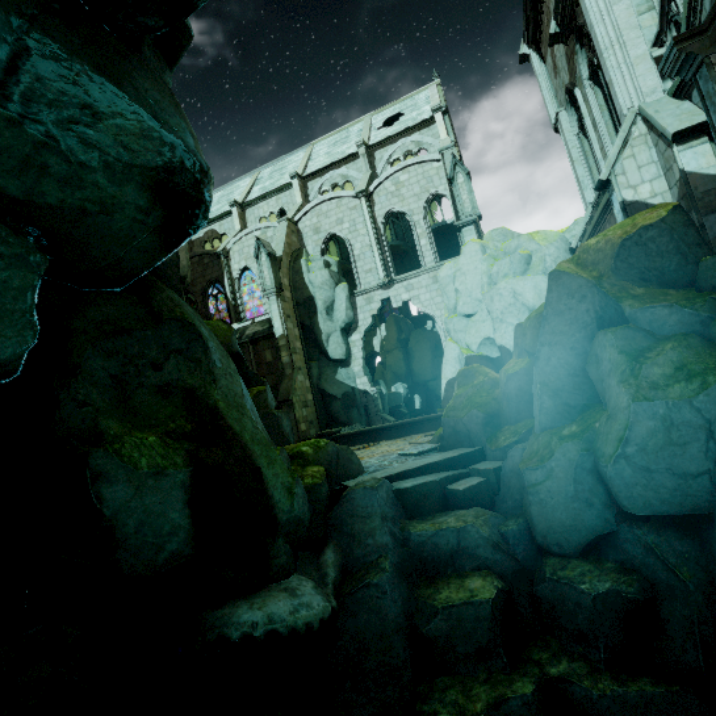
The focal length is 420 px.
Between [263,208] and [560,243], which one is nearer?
[560,243]

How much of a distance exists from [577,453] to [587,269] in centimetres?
403

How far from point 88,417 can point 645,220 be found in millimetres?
10709

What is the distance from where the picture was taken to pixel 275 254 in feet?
84.6

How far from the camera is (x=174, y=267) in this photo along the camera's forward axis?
9.32 m

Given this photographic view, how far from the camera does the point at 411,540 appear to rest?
8397mm

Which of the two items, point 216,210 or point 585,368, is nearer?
point 585,368

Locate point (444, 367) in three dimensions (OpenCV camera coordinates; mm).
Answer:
(4184, 415, 20474)

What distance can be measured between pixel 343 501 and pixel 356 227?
22.8 metres

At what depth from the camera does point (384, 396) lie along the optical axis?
94.9ft

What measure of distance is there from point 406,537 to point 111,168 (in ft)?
26.2

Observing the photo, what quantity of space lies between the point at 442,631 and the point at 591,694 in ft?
7.18

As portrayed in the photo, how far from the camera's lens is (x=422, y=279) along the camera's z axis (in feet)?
86.4

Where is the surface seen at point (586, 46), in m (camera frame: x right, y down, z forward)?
(7.24, -9.88, 13.17)

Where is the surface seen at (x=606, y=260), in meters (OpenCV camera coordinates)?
(5.18, -2.04, 8.82)

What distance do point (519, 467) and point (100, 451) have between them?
23.8 feet

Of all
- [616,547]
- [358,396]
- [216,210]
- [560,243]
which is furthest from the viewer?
[216,210]

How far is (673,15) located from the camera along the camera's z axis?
356 inches

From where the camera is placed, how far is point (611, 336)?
7770 millimetres

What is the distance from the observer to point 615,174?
1066 cm

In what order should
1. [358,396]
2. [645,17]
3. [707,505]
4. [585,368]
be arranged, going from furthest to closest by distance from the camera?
[358,396] > [645,17] > [585,368] > [707,505]

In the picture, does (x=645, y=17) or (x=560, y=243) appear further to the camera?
(x=560, y=243)

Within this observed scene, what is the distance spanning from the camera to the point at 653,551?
6793 millimetres
